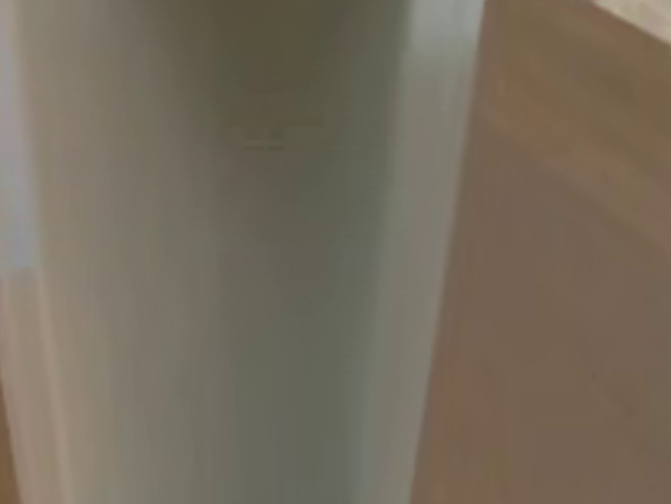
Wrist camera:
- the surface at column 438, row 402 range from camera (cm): 37.5
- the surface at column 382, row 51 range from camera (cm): 4.9
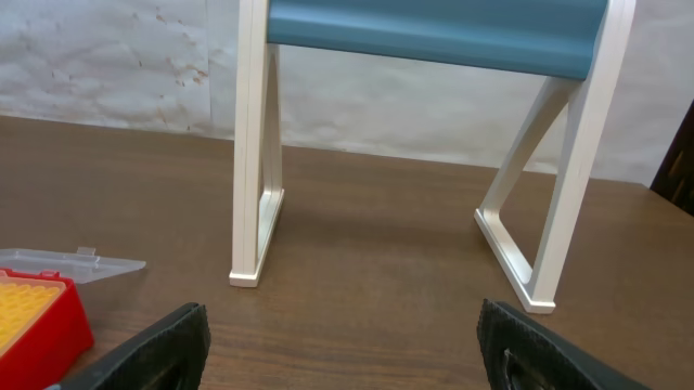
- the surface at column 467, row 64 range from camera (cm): 28.9
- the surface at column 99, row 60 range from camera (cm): 56.7
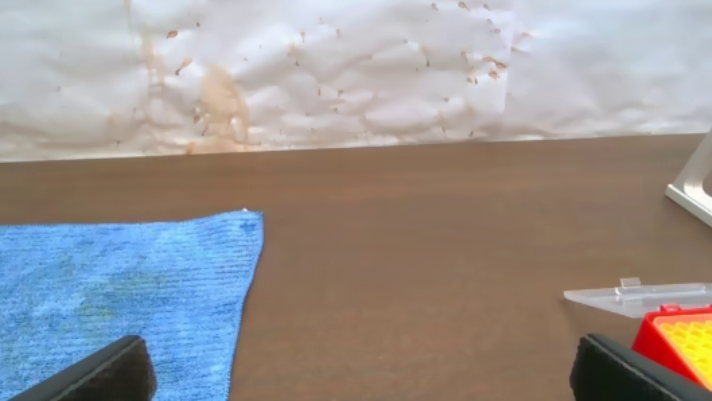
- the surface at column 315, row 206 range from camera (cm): 48.3
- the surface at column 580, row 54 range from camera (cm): 59.5
